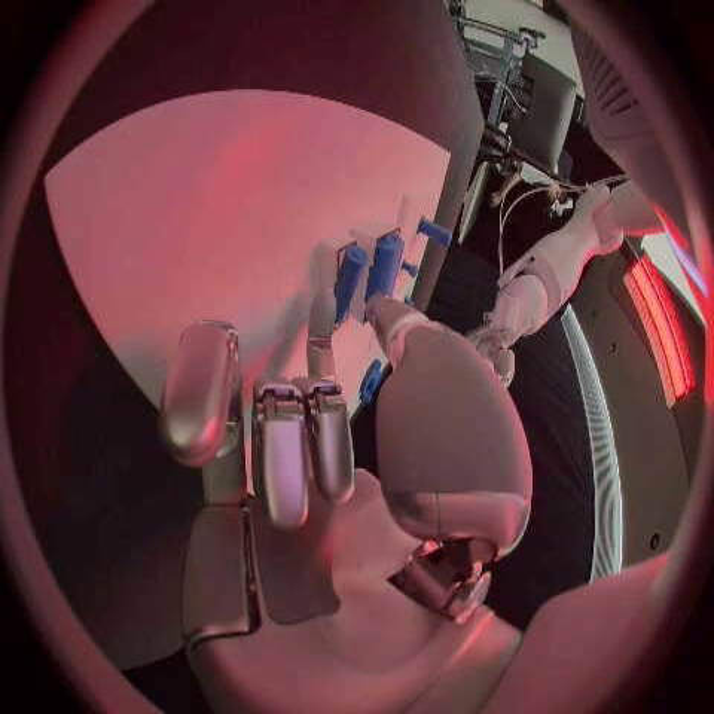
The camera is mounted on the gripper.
the camera and the spot at (409, 188) more than 300 mm apart? Write 1 for yes and 0 for no. Answer: 0
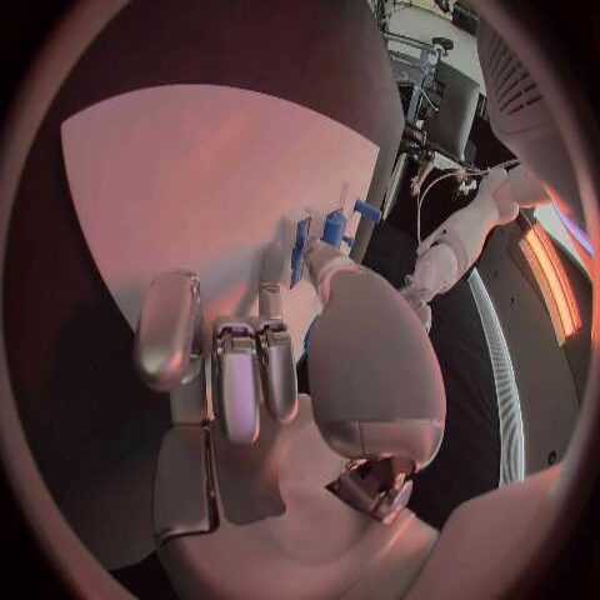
the camera and the spot at (380, 170) more than 810 mm apart? Write 1 for yes and 0 for no. Answer: 0
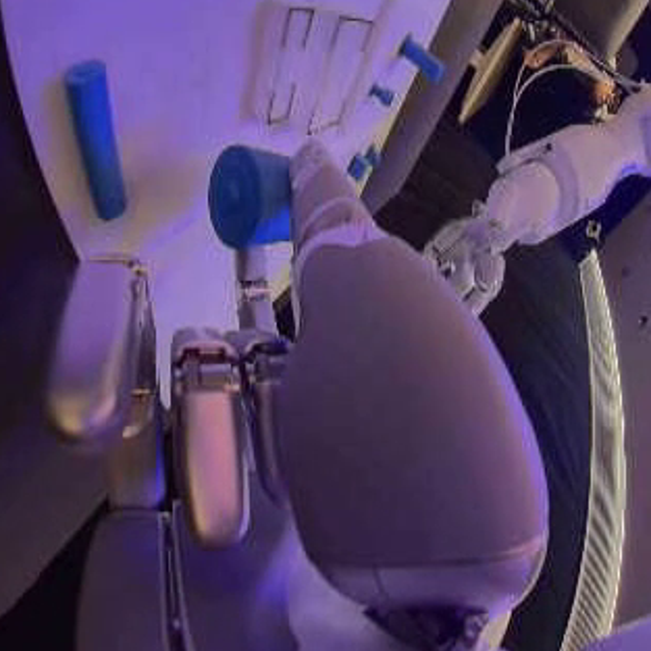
the camera and the spot at (213, 136) more than 60 mm apart? Write 1 for yes and 0 for no. Answer: 1
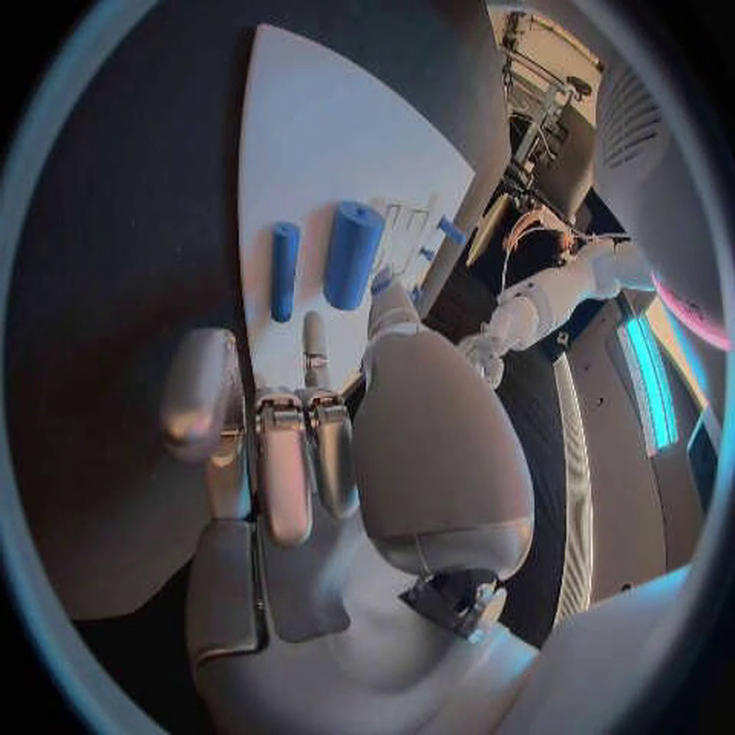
the camera and the spot at (532, 464) more than 2000 mm apart? Write 1 for yes and 0 for no. Answer: 0
